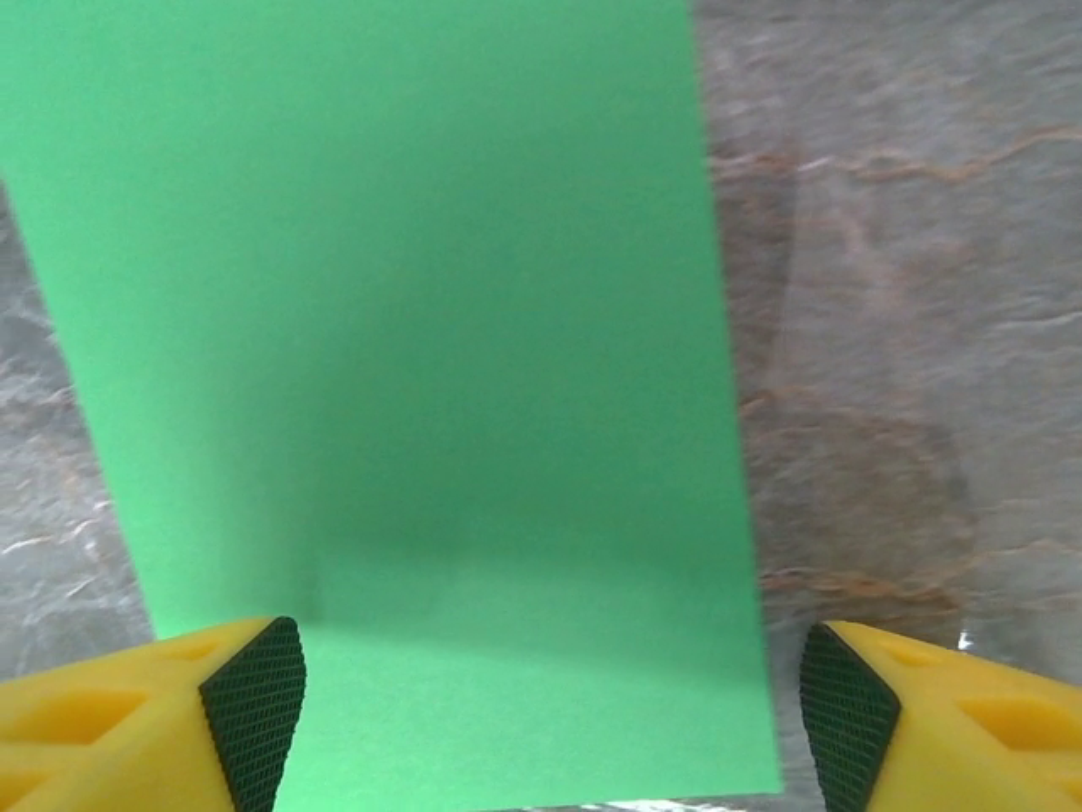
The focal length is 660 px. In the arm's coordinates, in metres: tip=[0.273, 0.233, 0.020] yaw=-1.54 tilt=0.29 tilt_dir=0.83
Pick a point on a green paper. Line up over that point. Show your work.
Green paper: at (374, 257)
Going straight down, the gripper lands at: (558, 626)
Error right in the picture ≈ -0.025 m
Error up in the picture ≈ 0.054 m
Picture right, in the arm's axes = (cos(yaw), sin(yaw)) = (cos(-1.54), sin(-1.54)) = (0.031, -1.000)
Picture up, in the arm's axes = (-sin(yaw), cos(yaw)) = (1.000, 0.031)
Move = error right * picture right + error up * picture up = -0.025 * (0.031, -1.000) + 0.054 * (1.000, 0.031) = (0.053, 0.027) m
Target = tip + move = (0.273, 0.233) + (0.053, 0.027) = (0.326, 0.260) m
Distance to move = sqrt(0.053^2 + 0.027^2) = 0.059 m
Already lined up (within 0.02 m)? 0.059 >= 0.02, so no
